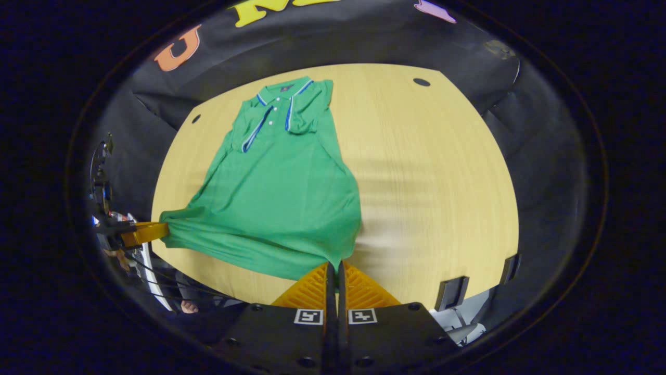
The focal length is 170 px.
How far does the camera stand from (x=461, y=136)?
275mm

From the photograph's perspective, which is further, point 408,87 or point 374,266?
point 408,87

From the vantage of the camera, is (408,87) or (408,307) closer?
(408,307)

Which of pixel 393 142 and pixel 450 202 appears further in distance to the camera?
pixel 393 142

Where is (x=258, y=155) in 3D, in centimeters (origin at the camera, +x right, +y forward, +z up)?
(-15.6, 31.3, 8.4)

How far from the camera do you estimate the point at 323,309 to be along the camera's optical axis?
72mm

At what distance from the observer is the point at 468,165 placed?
25.2 centimetres

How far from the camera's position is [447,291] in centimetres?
17.2

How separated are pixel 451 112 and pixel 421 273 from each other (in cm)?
41.8

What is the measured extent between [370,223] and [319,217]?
78 millimetres

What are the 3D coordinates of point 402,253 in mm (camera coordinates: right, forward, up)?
(104, 223, -106)

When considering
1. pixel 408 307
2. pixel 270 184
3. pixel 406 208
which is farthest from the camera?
pixel 270 184

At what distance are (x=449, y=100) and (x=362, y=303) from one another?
1.759ft

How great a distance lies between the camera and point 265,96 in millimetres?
393

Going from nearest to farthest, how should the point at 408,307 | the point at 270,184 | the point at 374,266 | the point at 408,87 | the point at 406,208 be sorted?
the point at 408,307, the point at 374,266, the point at 406,208, the point at 270,184, the point at 408,87

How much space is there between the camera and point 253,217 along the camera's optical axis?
26.7 centimetres

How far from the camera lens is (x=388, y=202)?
25.3 centimetres

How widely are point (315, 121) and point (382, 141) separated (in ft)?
0.490

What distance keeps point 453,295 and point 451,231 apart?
129 mm

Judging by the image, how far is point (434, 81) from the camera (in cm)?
35.3

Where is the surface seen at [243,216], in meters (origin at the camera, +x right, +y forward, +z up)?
(-0.165, 0.269, -0.052)

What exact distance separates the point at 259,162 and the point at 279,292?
27.7 cm

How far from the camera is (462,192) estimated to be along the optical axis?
23.8 cm
